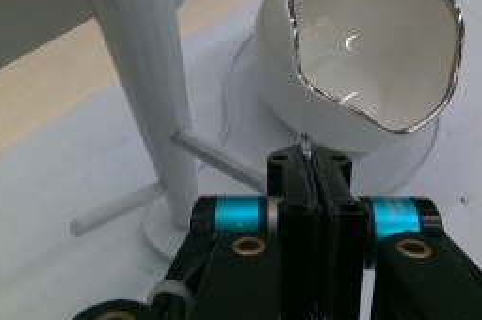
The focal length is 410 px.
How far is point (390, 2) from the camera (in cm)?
27.7
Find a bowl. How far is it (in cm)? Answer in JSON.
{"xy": [358, 36], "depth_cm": 29.9}
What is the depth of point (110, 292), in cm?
24.9
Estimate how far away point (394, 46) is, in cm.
29.1
